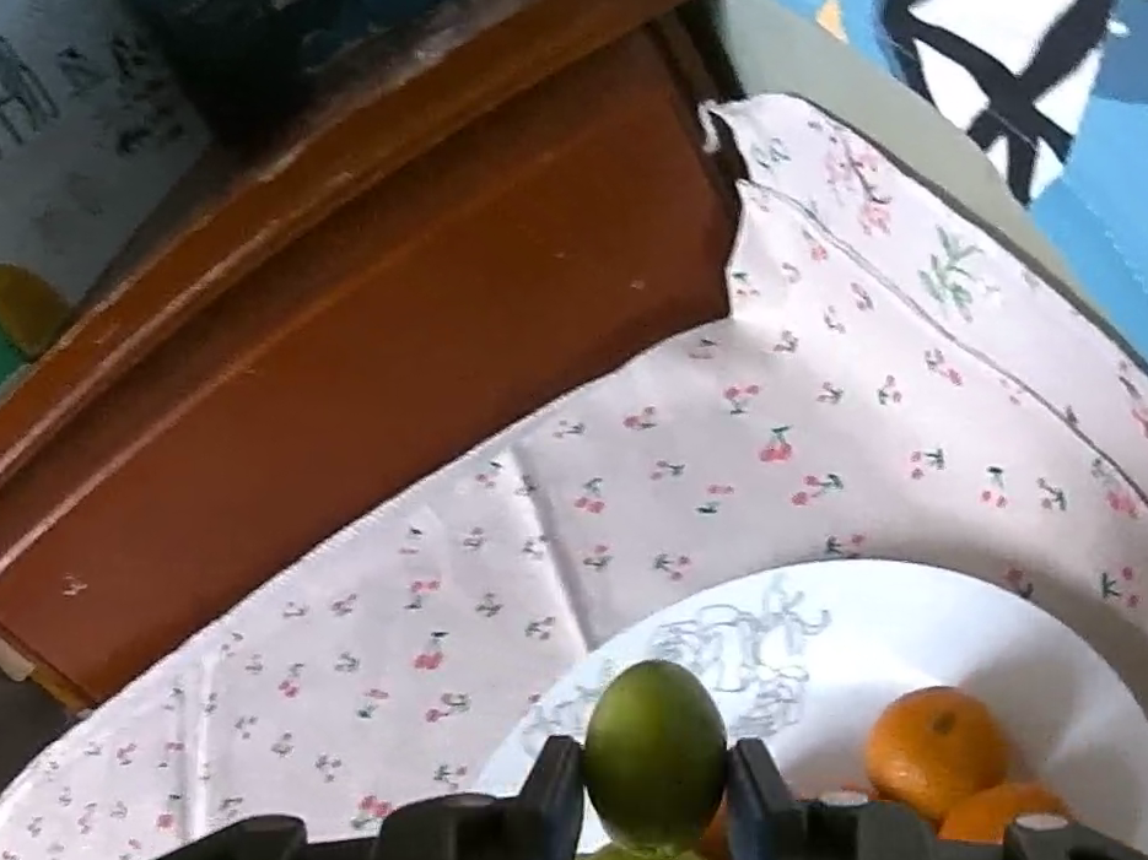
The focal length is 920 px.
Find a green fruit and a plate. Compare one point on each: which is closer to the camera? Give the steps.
Green fruit: pixel (658, 741), depth ≈ 13.1 cm
Plate: pixel (801, 653), depth ≈ 26.7 cm
Depths: 13.1 < 26.7
Closer to the camera: green fruit
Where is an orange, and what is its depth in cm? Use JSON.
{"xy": [938, 747], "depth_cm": 20.2}
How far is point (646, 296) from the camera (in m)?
0.399
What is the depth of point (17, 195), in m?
0.334
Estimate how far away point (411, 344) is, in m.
0.383
